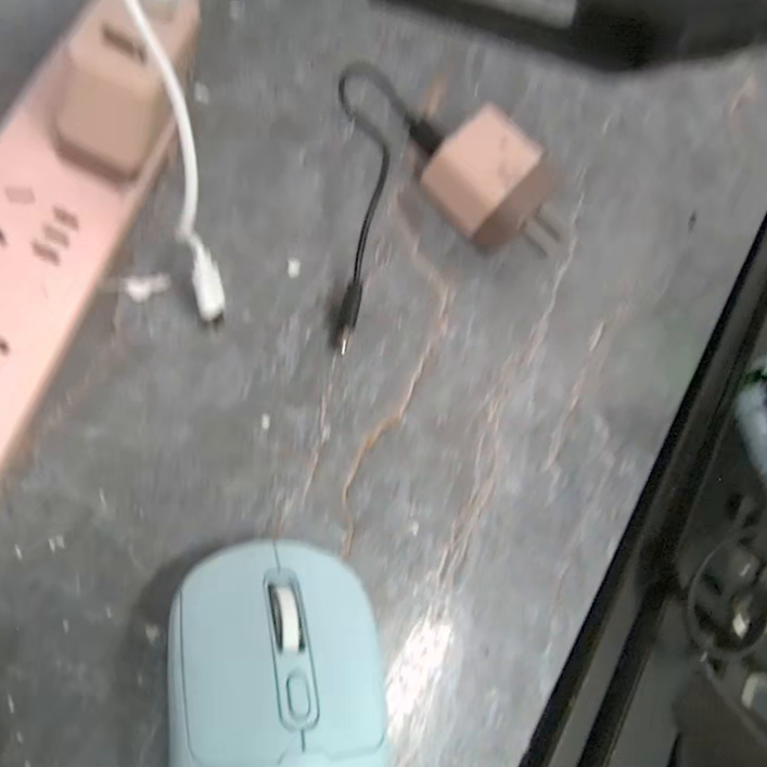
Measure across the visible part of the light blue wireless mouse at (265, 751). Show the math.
Real span ≈ 5.4 cm
Opposite edges: (170, 746), (388, 759)
Span in the image = √((388 - 170)² + (759 - 746)²) = 218 px
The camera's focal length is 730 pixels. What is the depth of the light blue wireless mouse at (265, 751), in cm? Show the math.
Depth = focal length · real span / span in the image = 730 · 5.4 / 218 = 18.1 cm
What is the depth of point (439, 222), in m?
0.31
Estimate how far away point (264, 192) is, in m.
0.28
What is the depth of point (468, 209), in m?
0.30
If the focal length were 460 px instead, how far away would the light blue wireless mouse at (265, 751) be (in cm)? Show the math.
Depth = focal length · real span / span in the image = 460 · 5.4 / 218 = 11.4 cm
